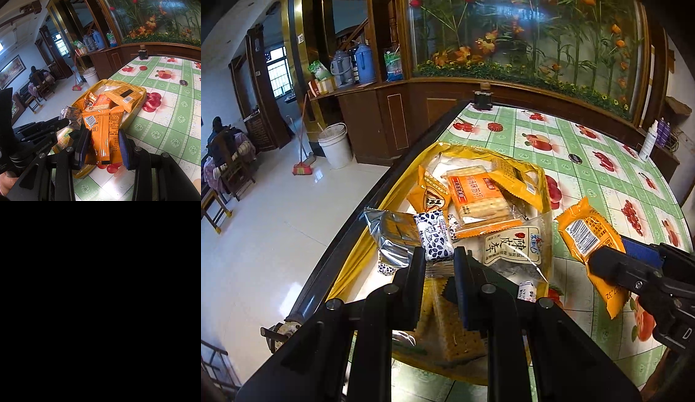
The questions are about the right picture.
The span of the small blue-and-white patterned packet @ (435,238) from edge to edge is nineteen millimetres.
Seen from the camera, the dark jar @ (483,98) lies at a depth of five hundred thirty-two millimetres.
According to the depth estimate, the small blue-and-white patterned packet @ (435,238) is one hundred twenty-one millimetres from the camera.
